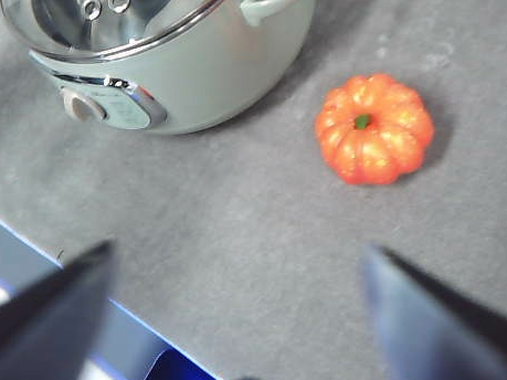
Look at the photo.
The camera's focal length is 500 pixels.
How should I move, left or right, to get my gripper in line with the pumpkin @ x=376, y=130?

right

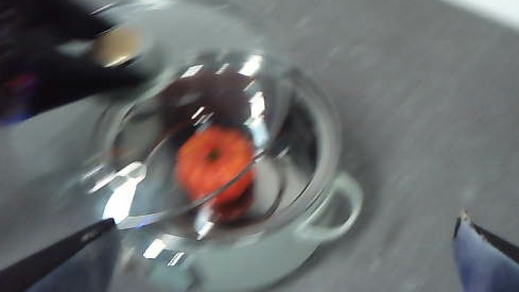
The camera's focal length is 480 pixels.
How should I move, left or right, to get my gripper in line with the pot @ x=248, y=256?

left

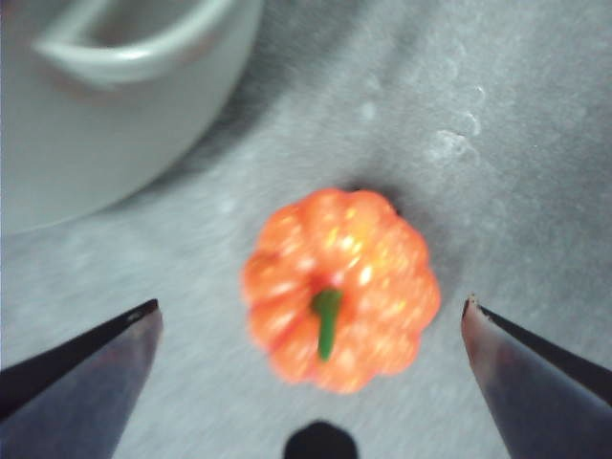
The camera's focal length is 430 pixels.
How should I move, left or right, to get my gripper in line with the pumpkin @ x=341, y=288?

right

